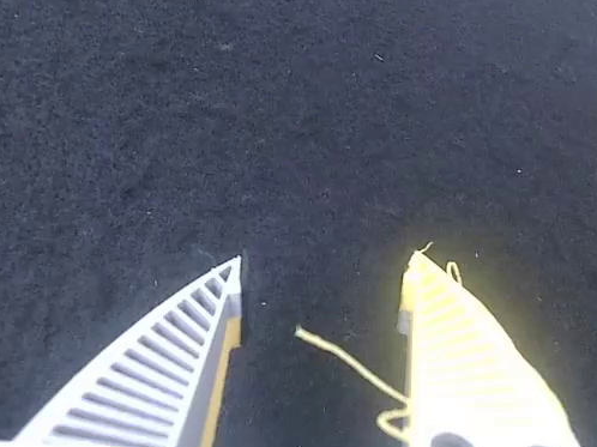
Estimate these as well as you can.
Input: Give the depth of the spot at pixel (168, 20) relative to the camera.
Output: 22.0 cm
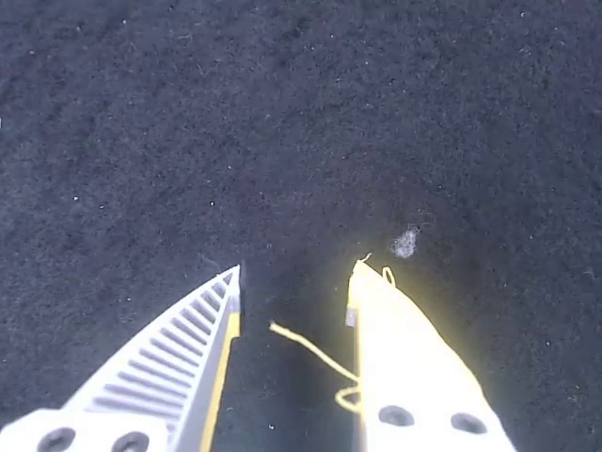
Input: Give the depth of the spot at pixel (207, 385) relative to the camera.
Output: 9.6 cm
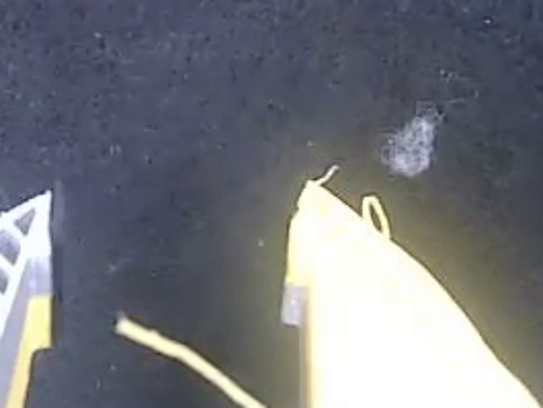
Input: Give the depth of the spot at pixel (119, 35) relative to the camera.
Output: 15.5 cm
